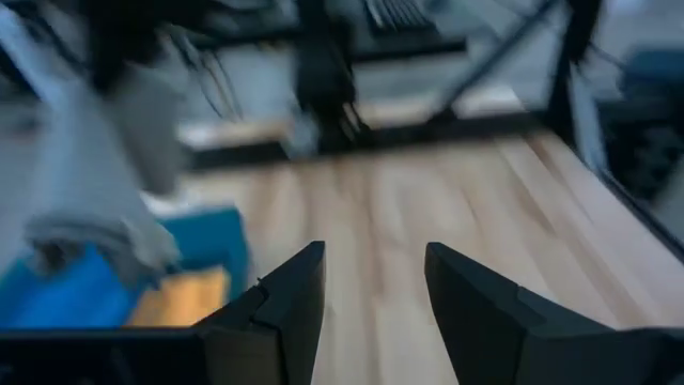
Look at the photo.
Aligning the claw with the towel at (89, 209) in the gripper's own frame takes 16 centimetres left and 2 centimetres down.
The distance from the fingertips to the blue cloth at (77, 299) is 39 centimetres.
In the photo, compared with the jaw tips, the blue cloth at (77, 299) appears lower.
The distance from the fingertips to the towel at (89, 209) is 19 centimetres.
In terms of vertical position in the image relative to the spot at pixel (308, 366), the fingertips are further up.
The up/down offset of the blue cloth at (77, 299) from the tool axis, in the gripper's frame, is 17 centimetres down.
